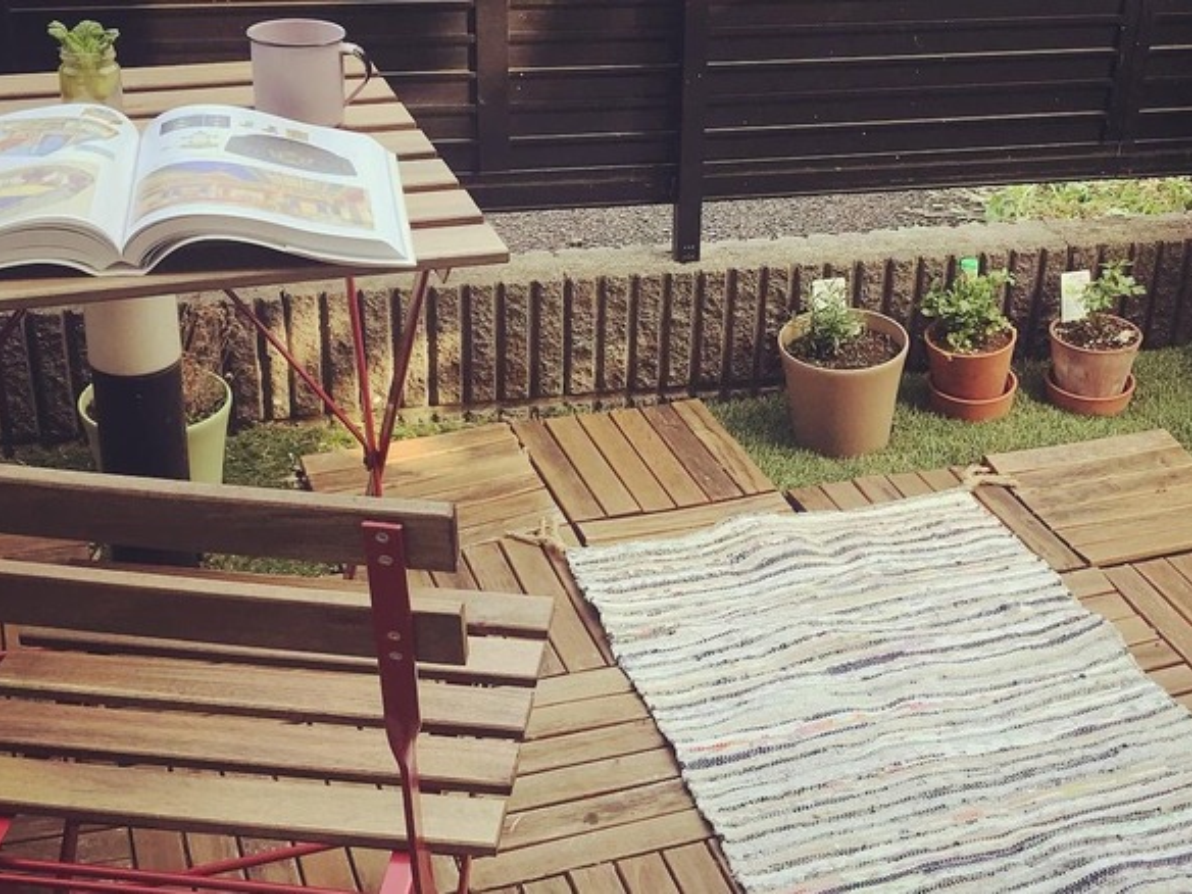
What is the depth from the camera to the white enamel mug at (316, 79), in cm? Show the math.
Opposite edges: (251, 72), (374, 72)
True span across the line of sight ≈ 17.9 cm
Span in the image = 374 - 251 = 123 px
Focal length ≈ 1780 px
Distance from the camera = focal length * true span / span in the image = 1780 * 17.9 / 123 = 259.0 cm
